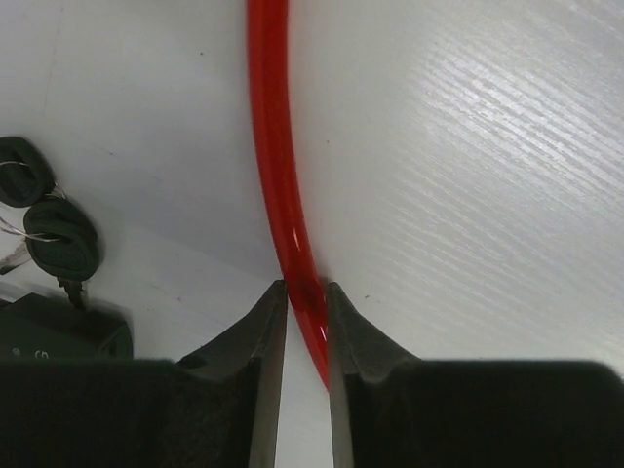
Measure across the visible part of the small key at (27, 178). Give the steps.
True size ≈ 2.5 cm
Endpoints: (27, 141), (27, 206)
Size in pixels = 206 − 141 = 65 px
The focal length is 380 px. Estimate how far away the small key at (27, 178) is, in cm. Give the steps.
Distance from the camera = focal length × true size ÷ size in pixels = 380 × 2.5 ÷ 65 = 14.6 cm
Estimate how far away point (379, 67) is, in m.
0.115
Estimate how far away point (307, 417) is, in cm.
18.4
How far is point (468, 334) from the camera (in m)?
0.150
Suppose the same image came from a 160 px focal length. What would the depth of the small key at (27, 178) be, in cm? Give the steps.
Distance from the camera = focal length × true size ÷ size in pixels = 160 × 2.5 ÷ 65 = 6.2 cm
